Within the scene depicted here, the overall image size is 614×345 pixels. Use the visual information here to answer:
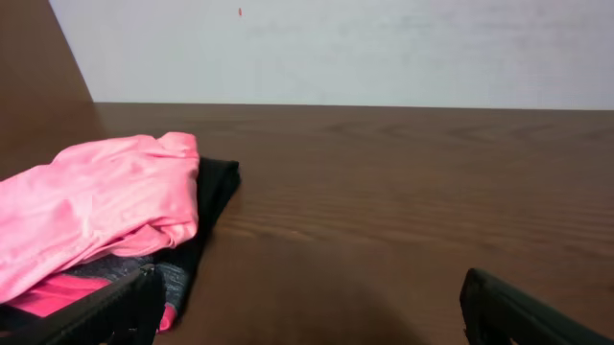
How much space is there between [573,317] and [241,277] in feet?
0.897

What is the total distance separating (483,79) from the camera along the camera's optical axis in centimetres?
54.9

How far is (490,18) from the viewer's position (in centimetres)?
49.5

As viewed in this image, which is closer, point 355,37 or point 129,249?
point 129,249

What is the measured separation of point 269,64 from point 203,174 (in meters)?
0.293

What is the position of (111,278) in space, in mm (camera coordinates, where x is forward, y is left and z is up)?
(233, 150, -80)

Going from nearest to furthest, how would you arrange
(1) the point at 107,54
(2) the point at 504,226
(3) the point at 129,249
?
(3) the point at 129,249 < (2) the point at 504,226 < (1) the point at 107,54

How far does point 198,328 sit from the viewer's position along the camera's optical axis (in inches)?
9.63

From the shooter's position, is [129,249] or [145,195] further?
[145,195]

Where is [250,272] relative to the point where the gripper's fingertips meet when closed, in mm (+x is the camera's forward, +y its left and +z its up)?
(192, 53, -58)

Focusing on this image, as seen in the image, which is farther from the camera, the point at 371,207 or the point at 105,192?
the point at 371,207

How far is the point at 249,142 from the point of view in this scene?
492 mm

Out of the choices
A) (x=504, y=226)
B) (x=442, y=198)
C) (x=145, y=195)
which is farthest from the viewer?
(x=442, y=198)

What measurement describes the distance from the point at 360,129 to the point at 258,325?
35.5 cm

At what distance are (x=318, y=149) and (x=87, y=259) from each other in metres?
0.310

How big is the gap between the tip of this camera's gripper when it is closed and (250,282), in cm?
20.1

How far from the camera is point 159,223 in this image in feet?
0.855

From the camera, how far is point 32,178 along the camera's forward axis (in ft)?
0.978

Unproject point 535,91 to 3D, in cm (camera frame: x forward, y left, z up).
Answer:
(55.2, -40.5, 14.6)

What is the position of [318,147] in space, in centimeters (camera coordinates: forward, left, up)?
(47.5, -1.4, 3.9)

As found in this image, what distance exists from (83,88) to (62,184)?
45.5cm

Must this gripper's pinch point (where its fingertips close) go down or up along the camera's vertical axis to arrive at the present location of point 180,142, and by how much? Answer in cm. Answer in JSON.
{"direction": "up", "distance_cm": 6.9}

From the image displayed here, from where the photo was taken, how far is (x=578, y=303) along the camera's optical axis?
0.253 m

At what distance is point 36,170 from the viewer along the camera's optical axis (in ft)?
1.017

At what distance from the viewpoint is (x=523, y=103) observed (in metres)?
0.567

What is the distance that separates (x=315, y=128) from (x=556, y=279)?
36.9 cm

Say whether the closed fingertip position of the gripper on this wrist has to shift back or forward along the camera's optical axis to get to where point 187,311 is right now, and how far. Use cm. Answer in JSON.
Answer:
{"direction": "forward", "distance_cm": 16.1}
